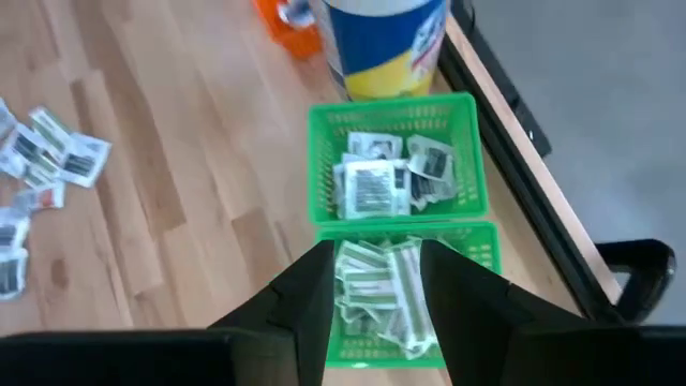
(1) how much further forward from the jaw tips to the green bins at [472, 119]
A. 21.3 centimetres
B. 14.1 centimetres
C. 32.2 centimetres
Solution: A.
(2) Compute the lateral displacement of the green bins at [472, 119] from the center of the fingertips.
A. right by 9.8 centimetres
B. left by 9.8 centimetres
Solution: A.
